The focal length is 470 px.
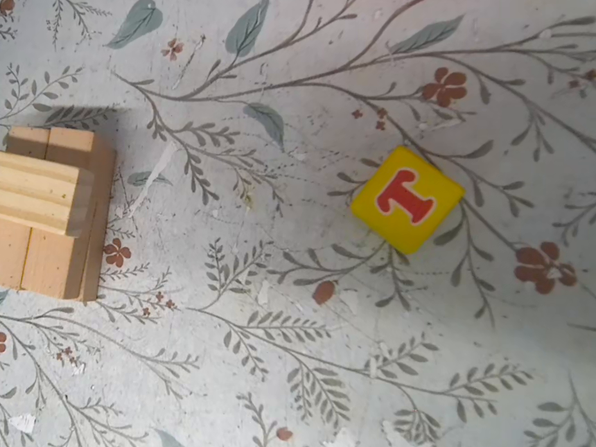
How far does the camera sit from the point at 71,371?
21.9 cm

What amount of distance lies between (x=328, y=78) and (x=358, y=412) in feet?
0.447

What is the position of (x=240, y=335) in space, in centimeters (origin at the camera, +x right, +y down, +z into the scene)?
(-2.8, 4.8, 21.5)

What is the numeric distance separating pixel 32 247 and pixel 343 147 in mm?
150

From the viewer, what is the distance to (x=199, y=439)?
0.694 ft

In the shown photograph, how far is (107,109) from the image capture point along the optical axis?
0.759ft

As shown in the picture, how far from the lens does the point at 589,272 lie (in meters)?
0.208

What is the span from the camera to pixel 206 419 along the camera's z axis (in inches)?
8.35

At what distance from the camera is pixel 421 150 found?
0.216 metres

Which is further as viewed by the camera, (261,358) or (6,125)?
(6,125)

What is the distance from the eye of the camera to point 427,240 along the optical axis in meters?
0.213

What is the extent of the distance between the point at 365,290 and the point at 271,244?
44 millimetres

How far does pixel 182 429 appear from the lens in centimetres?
21.2

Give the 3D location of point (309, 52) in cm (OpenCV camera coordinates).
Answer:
(0.3, -7.4, 22.5)

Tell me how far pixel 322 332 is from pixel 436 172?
2.98 inches

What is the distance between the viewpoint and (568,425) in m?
0.203

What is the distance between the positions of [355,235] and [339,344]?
0.146 feet

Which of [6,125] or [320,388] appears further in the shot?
[6,125]

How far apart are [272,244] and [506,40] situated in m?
0.121

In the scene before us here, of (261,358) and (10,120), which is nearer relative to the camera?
(261,358)

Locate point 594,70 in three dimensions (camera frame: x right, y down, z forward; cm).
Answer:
(10.7, -5.4, 21.5)
